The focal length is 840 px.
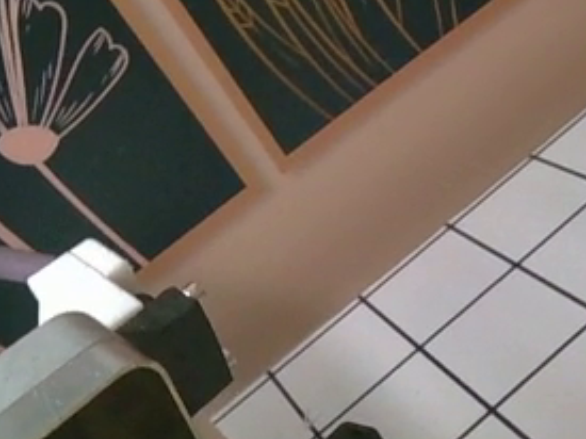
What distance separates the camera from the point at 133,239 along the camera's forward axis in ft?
2.357

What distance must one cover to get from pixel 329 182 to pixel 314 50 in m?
0.115

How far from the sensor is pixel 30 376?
0.446 ft

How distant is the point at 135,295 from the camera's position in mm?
165

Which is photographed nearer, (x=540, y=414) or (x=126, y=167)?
(x=540, y=414)

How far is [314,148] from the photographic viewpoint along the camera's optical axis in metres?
0.751

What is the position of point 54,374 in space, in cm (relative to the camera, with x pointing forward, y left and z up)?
(13.5, 3.7, -2.4)

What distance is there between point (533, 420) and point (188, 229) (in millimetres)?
345

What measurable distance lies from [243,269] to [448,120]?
23.5 centimetres

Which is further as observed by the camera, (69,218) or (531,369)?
(69,218)

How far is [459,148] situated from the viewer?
798 mm

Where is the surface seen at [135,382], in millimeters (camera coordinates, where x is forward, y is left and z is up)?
(135, 24, -26)

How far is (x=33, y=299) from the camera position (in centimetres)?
70.4

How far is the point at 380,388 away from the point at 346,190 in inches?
8.49

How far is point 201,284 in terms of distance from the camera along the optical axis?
0.747 m

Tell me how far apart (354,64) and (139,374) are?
635 millimetres

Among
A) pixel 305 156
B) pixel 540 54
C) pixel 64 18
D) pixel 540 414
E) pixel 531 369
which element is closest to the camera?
pixel 540 414

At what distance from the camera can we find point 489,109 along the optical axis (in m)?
0.799

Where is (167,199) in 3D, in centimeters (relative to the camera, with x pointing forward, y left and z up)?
(71.9, 10.1, 1.6)

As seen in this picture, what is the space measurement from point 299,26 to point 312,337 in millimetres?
260

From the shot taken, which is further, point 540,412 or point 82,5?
point 82,5

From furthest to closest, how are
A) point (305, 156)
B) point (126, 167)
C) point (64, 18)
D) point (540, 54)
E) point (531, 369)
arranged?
point (540, 54) → point (305, 156) → point (126, 167) → point (64, 18) → point (531, 369)

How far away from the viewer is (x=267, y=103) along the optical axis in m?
0.727
